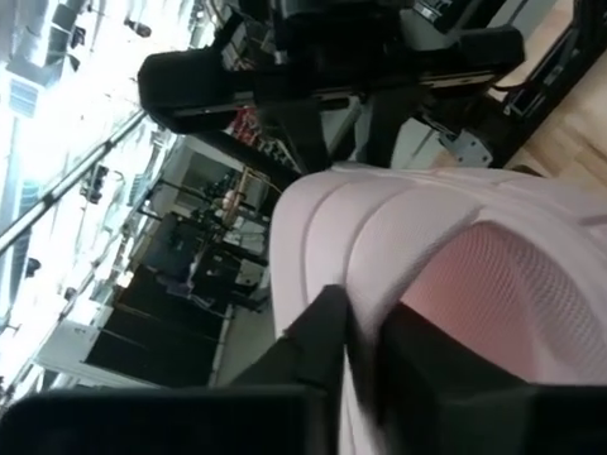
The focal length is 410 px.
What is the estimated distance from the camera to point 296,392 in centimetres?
3.6

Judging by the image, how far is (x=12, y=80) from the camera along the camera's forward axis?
353.9 centimetres

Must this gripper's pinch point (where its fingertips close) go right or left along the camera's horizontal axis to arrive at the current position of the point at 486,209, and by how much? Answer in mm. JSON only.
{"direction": "right", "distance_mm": 30}

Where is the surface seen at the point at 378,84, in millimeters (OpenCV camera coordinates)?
(35, -66, 187)

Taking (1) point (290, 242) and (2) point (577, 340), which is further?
(1) point (290, 242)

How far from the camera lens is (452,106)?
52.9 cm

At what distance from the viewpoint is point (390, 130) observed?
0.666 feet

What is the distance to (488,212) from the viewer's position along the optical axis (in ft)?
0.317

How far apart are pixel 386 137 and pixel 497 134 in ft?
1.384

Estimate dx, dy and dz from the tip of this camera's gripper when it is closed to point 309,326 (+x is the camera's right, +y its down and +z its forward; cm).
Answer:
(-1.2, -0.1, -3.0)

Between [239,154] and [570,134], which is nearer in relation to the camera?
[570,134]

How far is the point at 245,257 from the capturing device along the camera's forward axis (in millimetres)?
4603

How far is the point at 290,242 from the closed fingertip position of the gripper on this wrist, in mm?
42

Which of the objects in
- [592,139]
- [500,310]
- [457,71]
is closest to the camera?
[500,310]

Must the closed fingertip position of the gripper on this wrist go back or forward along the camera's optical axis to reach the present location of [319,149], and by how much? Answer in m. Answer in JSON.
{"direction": "forward", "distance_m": 0.105}

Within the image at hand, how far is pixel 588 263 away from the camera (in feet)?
0.290

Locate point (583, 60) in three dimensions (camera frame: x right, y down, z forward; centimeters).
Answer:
(34.1, -20.4, 48.5)

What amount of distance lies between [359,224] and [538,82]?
55.1 cm

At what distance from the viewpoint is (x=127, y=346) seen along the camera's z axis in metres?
4.811

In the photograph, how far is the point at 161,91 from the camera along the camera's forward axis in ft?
0.581

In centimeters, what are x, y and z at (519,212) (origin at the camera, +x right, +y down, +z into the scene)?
(5.2, -0.3, 9.6)

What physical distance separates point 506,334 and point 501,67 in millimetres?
153

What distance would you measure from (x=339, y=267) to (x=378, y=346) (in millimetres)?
30

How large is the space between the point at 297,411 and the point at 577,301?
0.276 ft

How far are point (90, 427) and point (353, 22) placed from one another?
18.2 centimetres

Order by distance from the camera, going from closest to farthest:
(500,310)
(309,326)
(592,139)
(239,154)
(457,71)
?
1. (309,326)
2. (500,310)
3. (457,71)
4. (592,139)
5. (239,154)

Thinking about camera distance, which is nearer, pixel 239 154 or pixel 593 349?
pixel 593 349
